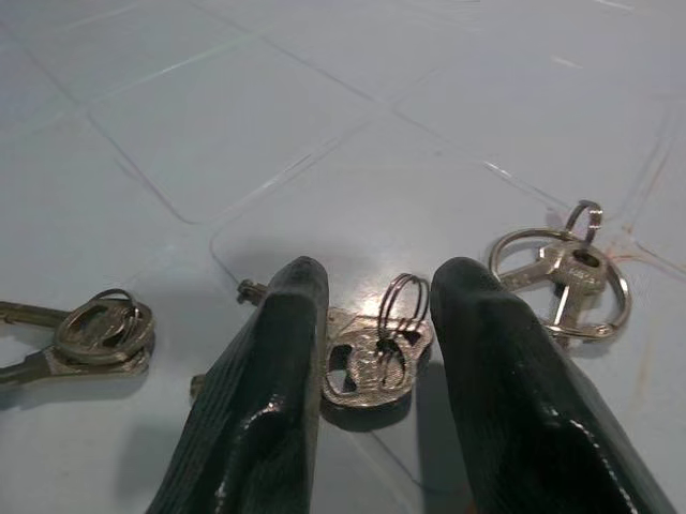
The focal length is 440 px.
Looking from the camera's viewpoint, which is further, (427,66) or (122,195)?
(427,66)

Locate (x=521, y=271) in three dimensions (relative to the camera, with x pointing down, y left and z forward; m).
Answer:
(0.005, -0.053, 0.130)

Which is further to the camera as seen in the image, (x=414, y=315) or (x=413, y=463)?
(x=414, y=315)

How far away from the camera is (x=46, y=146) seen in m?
0.179

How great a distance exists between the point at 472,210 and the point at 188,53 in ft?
0.611

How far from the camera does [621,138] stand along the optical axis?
18.5 centimetres

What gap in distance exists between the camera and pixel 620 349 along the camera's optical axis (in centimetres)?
11.4

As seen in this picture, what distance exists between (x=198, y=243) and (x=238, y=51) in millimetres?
151

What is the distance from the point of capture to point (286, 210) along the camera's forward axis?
152 mm

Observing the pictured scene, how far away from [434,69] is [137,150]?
0.499ft

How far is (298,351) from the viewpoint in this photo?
6.6cm

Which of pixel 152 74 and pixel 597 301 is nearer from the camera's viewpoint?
pixel 597 301

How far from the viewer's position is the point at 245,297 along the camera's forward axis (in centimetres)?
12.6

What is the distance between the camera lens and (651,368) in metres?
0.111

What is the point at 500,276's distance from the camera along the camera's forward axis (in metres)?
0.130

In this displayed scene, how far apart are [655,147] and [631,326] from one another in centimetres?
10.2

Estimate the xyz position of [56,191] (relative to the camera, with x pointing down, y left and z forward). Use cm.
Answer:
(-2.3, 10.4, 15.9)

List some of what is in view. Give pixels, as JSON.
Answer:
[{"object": "larger ring", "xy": [563, 271]}, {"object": "small split ring", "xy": [387, 307]}]
